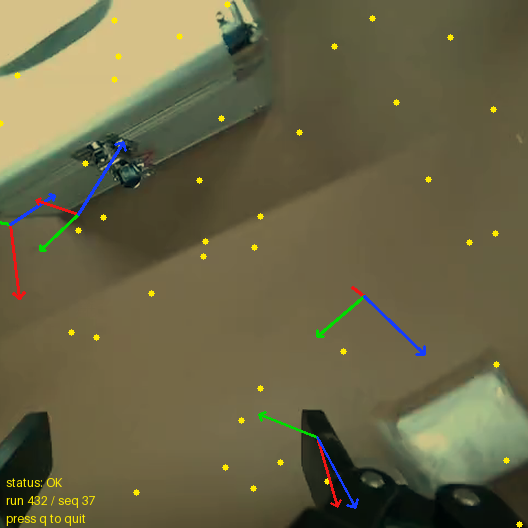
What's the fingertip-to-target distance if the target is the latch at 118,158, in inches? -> about 7.7 in
